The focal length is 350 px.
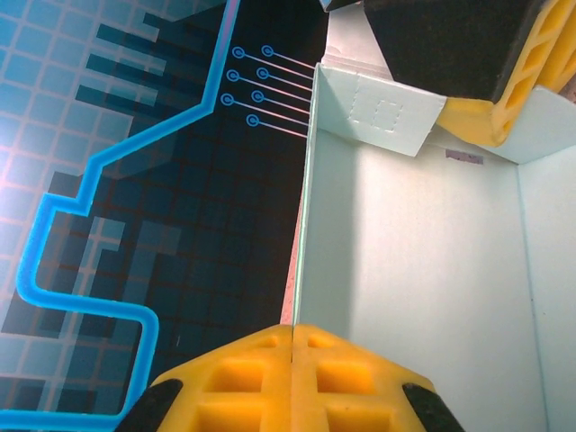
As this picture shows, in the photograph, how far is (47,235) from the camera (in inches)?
14.87

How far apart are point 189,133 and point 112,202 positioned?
0.413 ft

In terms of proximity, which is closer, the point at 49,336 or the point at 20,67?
the point at 49,336

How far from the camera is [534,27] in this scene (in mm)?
91

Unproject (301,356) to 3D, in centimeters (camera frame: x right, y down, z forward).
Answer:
(0.3, 2.9, 7.2)

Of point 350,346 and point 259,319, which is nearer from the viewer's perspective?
point 350,346

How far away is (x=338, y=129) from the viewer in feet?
0.572

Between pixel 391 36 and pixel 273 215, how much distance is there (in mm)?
355

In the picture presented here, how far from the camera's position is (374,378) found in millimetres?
66

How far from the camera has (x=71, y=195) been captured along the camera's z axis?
39.1cm

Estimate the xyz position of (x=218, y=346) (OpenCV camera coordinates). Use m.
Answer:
(-0.083, 0.156, 0.414)

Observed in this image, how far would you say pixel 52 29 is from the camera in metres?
0.411

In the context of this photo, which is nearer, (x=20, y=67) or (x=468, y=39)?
(x=468, y=39)

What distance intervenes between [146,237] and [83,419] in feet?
0.654

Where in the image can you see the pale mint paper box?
(414, 270)

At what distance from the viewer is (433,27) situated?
0.103 m

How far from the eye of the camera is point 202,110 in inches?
17.91

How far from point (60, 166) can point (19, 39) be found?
0.512 feet
